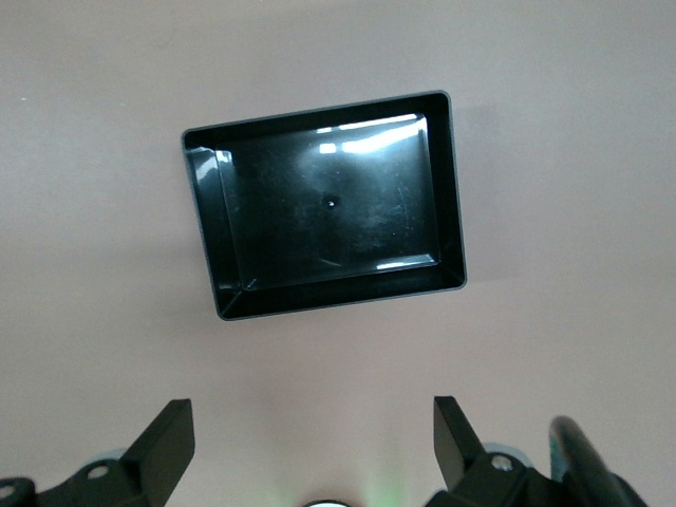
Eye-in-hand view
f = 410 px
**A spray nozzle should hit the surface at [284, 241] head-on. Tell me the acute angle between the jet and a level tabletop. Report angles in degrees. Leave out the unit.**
90

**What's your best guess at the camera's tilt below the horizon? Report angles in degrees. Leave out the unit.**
79

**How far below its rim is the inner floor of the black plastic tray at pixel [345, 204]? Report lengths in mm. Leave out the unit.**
86

